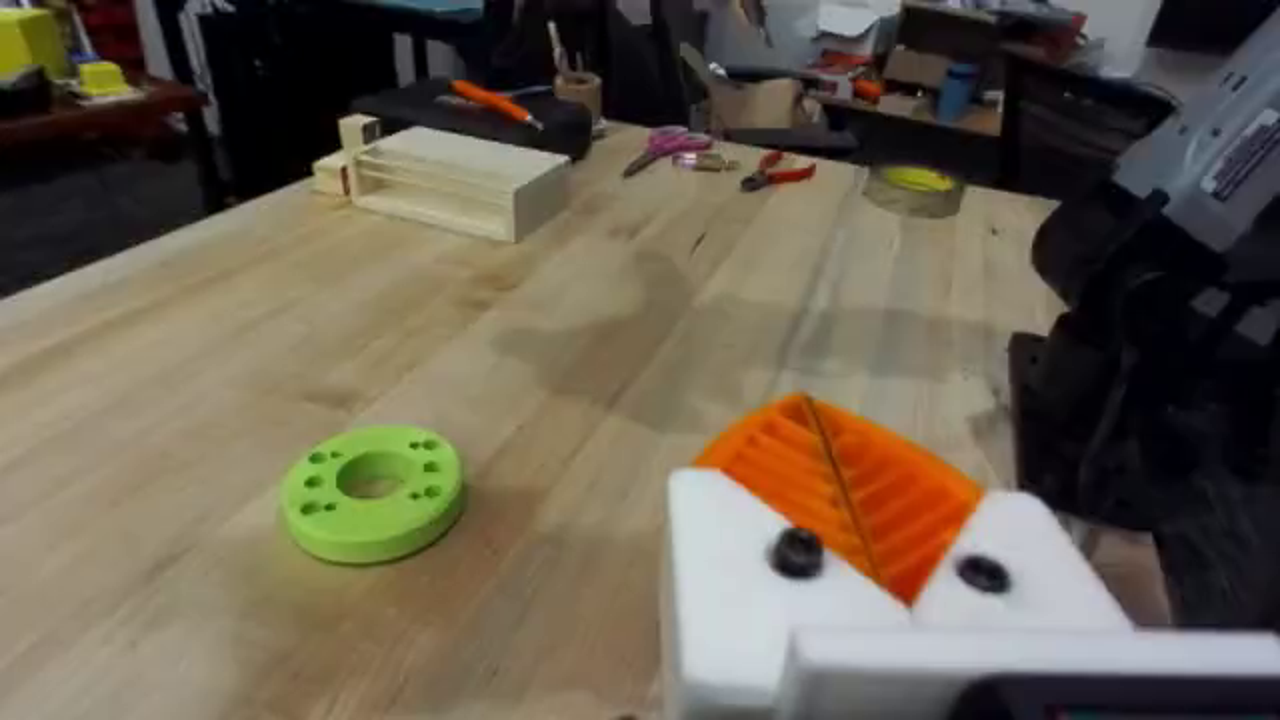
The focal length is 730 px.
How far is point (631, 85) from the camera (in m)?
1.567
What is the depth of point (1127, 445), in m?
0.426
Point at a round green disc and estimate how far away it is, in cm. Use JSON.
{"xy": [371, 491], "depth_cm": 38.7}
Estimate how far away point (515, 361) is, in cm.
50.6
